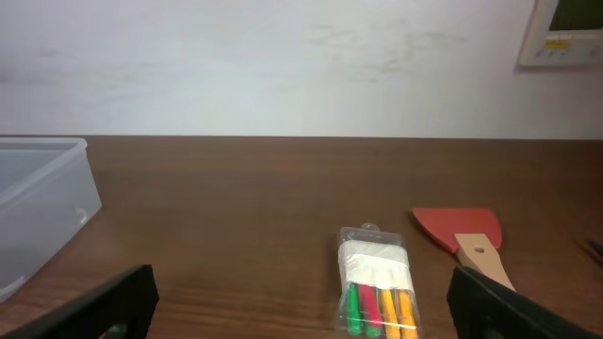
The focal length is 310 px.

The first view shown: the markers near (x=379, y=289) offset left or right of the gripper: right 0.067 meters
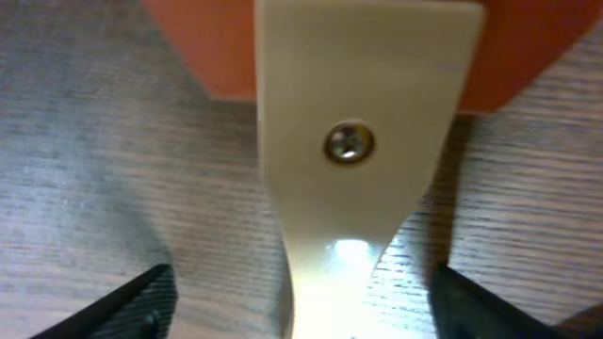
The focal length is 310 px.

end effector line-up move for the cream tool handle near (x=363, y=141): right 0.012 meters and up 0.052 meters
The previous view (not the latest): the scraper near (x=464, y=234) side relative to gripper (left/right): right
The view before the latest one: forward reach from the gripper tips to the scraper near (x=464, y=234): 0.204 meters
